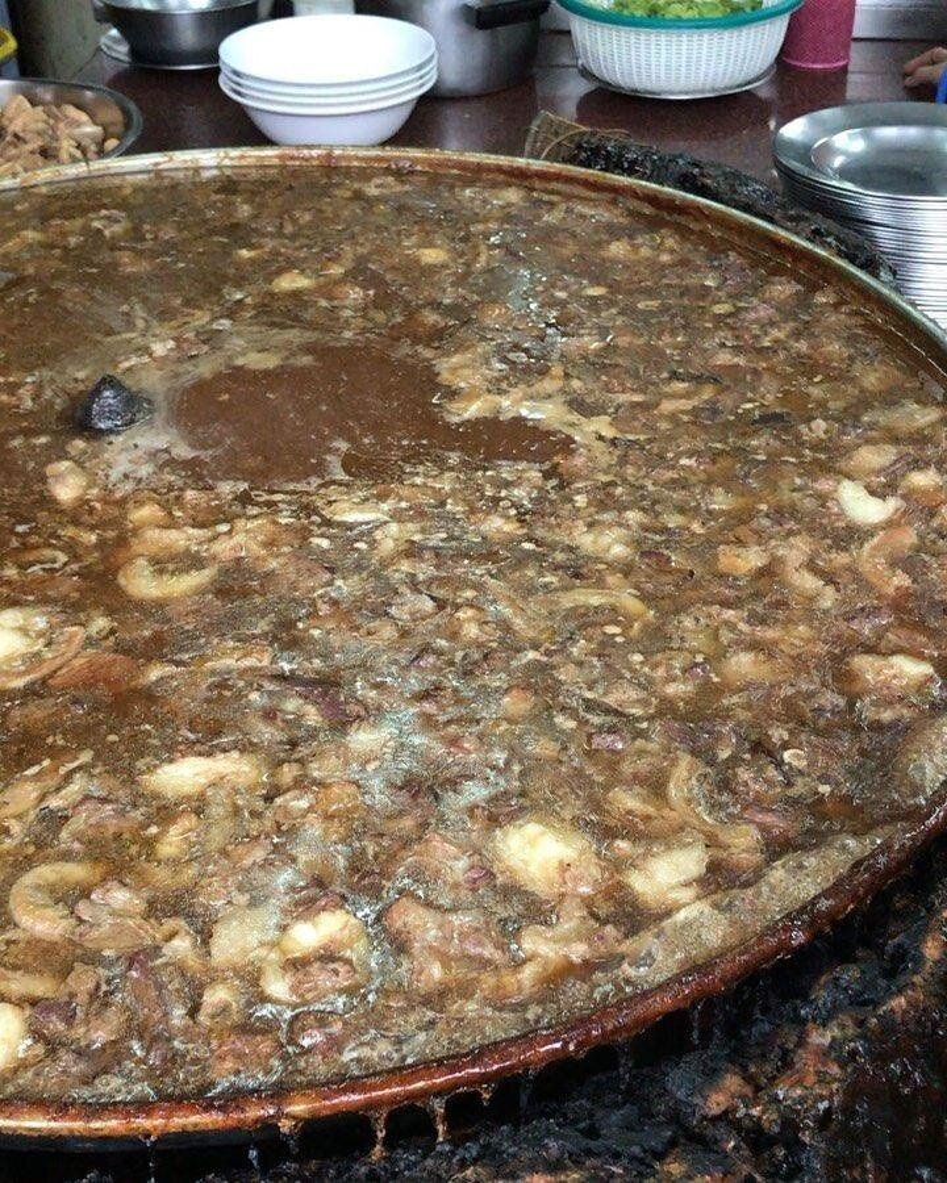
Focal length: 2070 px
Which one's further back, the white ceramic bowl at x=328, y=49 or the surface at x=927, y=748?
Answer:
The white ceramic bowl at x=328, y=49
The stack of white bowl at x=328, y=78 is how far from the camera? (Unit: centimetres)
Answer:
168.6 cm
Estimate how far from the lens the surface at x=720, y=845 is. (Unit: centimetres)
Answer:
105.1 cm
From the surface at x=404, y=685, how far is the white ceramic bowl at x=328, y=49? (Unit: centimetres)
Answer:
84.1 cm
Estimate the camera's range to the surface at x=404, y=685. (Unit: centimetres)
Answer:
111.0 cm
